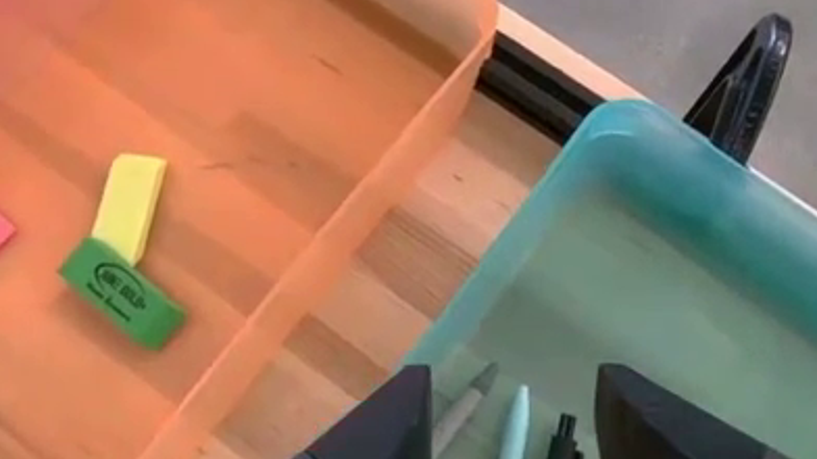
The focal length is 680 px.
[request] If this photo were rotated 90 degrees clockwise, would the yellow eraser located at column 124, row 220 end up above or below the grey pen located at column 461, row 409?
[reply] Above.
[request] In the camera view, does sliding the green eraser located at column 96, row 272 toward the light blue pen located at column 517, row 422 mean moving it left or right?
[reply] Right.
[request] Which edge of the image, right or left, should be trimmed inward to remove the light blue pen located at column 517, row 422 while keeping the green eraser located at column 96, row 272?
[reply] Right.
